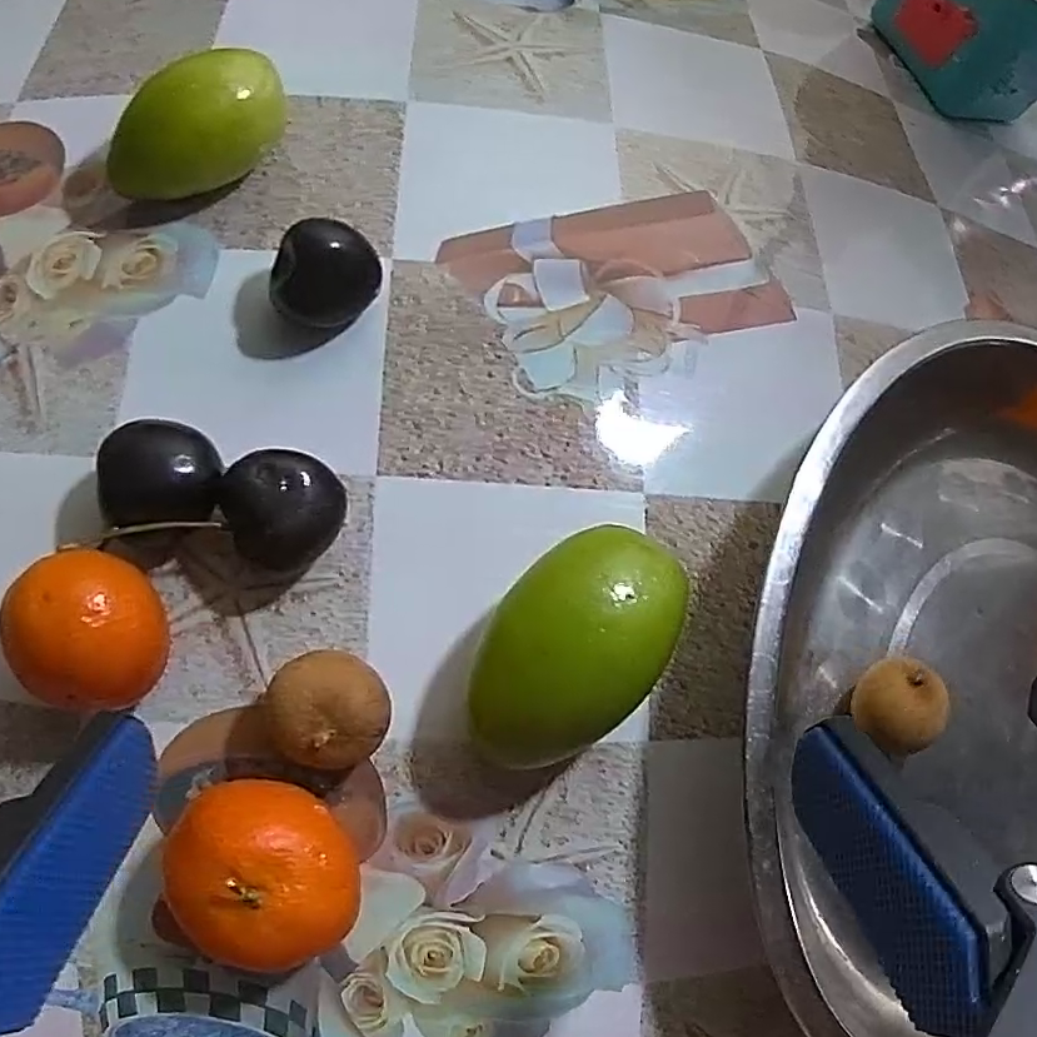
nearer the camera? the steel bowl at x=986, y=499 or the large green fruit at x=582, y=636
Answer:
The large green fruit.
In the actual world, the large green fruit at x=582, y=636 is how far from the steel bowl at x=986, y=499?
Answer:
15.9 cm.
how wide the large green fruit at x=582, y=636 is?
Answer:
3.5 cm.
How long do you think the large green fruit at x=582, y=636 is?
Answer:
5.6 cm.
